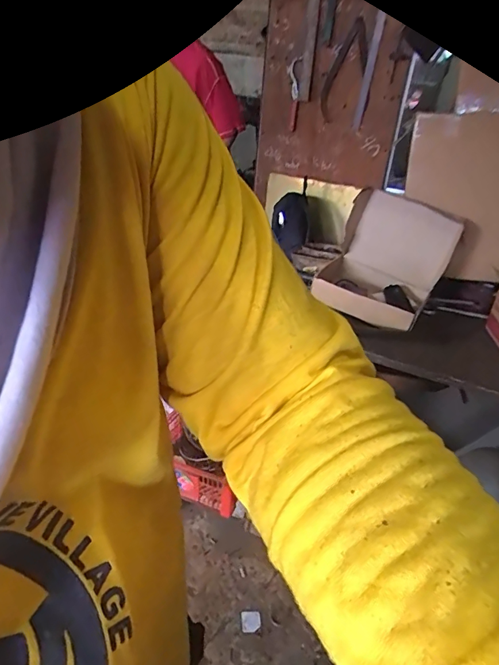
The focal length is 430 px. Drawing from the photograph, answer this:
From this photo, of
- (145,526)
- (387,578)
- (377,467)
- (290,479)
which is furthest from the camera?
(145,526)

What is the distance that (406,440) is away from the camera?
0.567 ft

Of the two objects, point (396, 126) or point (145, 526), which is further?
point (396, 126)

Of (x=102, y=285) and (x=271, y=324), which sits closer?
(x=102, y=285)

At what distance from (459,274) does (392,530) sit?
1.23 meters

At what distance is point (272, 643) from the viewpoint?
1136 mm

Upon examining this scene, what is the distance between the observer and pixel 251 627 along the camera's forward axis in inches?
45.75

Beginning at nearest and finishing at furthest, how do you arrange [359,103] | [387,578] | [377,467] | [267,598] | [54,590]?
[387,578] → [377,467] → [54,590] → [267,598] → [359,103]

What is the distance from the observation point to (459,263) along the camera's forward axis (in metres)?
1.19

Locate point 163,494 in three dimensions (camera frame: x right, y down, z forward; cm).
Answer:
(-5.7, 10.8, 28.9)

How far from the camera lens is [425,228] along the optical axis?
1.13 metres

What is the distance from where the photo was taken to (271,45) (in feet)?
5.54

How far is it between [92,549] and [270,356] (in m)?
0.14

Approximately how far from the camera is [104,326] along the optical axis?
0.19m

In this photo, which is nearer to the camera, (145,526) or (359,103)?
(145,526)

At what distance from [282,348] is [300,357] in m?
0.01

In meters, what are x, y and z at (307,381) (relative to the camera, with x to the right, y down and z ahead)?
(0.029, 0.024, 0.215)

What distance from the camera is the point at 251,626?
1164 mm

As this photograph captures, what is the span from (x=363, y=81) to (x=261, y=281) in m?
1.63

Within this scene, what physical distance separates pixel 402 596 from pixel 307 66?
1.84 m

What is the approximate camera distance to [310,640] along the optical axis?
3.862ft

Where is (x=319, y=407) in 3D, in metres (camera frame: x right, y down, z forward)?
(0.032, 0.034, 0.197)

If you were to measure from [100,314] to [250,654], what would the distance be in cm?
123.9
